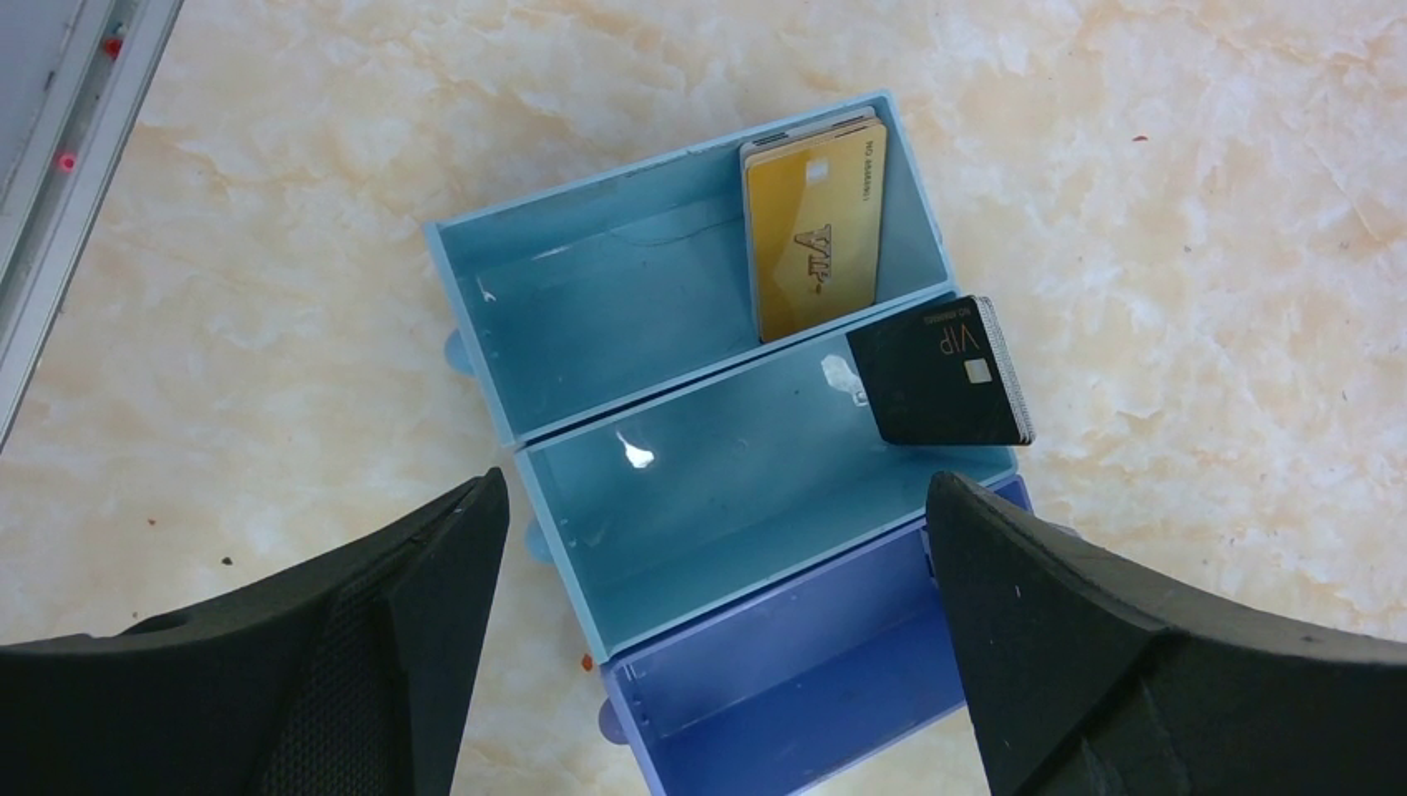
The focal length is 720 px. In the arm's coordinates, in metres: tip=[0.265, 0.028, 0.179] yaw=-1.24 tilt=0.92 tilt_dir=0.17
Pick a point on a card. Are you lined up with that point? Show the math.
Card: at (813, 181)
Spot straight below the gripper: (636, 455)
Error right in the picture ≈ 0.056 m
Error up in the picture ≈ 0.101 m
Picture right, in the arm's axes = (cos(yaw), sin(yaw)) = (cos(-1.24), sin(-1.24)) = (0.325, -0.946)
Picture up, in the arm's axes = (-sin(yaw), cos(yaw)) = (0.946, 0.325)
Move = error right × picture right + error up × picture up = 0.056 × (0.325, -0.946) + 0.101 × (0.946, 0.325) = (0.114, -0.020) m
Goal = tip + move = (0.265, 0.028) + (0.114, -0.020) = (0.379, 0.008) m
Distance to move = √(0.114² + (-0.020)²) = 0.116 m
Lined up (within 0.02 m)? 0.116 ≥ 0.02, so no
